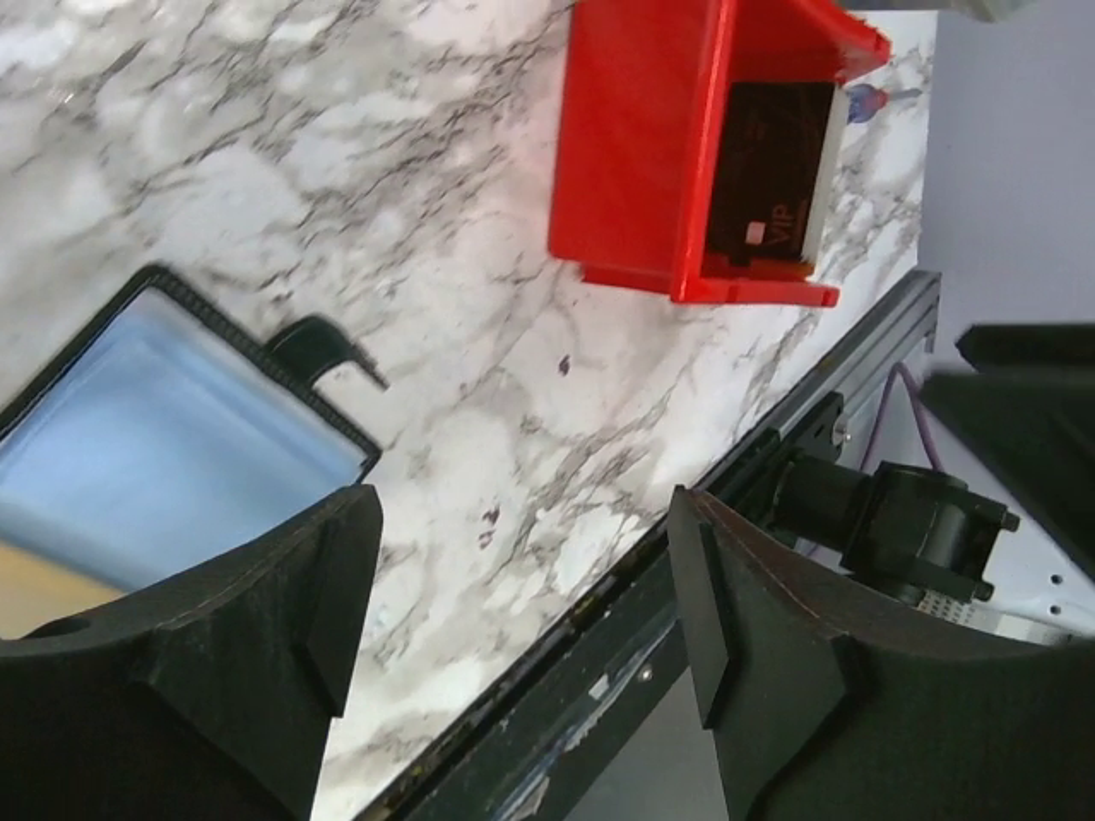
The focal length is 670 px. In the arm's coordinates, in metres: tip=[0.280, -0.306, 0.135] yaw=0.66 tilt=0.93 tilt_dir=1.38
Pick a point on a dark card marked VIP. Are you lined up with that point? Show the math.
Dark card marked VIP: pixel (770, 171)
Going straight down, the gripper lands at: (298, 403)
Offset right in the picture ≈ 0.251 m
Offset up in the picture ≈ 0.077 m
Picture right, in the arm's axes = (cos(yaw), sin(yaw)) = (cos(0.66), sin(0.66)) = (0.790, 0.613)
Picture up, in the arm's axes = (-sin(yaw), cos(yaw)) = (-0.613, 0.790)
Move = offset right × picture right + offset up × picture up = 0.251 × (0.790, 0.613) + 0.077 × (-0.613, 0.790) = (0.151, 0.215) m
Target = tip + move = (0.280, -0.306) + (0.151, 0.215) = (0.431, -0.091) m
Distance to move = √(0.151² + 0.215²) = 0.263 m
Lined up (within 0.02 m)? 0.263 ≥ 0.02, so no
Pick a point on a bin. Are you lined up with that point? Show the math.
Bin: pixel (642, 154)
Going straight down, the gripper lands at: (298, 403)
Offset right in the picture ≈ 0.120 m
Offset up in the picture ≈ 0.080 m
Picture right, in the arm's axes = (cos(yaw), sin(yaw)) = (cos(0.66), sin(0.66)) = (0.790, 0.613)
Picture up, in the arm's axes = (-sin(yaw), cos(yaw)) = (-0.613, 0.790)
Move = offset right × picture right + offset up × picture up = 0.120 × (0.790, 0.613) + 0.080 × (-0.613, 0.790) = (0.046, 0.137) m
Target = tip + move = (0.280, -0.306) + (0.046, 0.137) = (0.326, -0.169) m
Distance to move = √(0.046² + 0.137²) = 0.145 m
Lined up (within 0.02 m)? 0.145 ≥ 0.02, so no
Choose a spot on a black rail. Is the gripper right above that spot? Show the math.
Black rail: pixel (620, 655)
Going straight down, the gripper lands at: (298, 403)
Offset right in the picture ≈ 0.199 m
Offset up in the picture ≈ -0.219 m
Picture right, in the arm's axes = (cos(yaw), sin(yaw)) = (cos(0.66), sin(0.66)) = (0.790, 0.613)
Picture up, in the arm's axes = (-sin(yaw), cos(yaw)) = (-0.613, 0.790)
Move = offset right × picture right + offset up × picture up = 0.199 × (0.790, 0.613) + (-0.219) × (-0.613, 0.790) = (0.291, -0.051) m
Target = tip + move = (0.280, -0.306) + (0.291, -0.051) = (0.571, -0.357) m
Distance to move = √(0.291² + (-0.051)²) = 0.295 m
Lined up (within 0.02 m)? 0.295 ≥ 0.02, so no
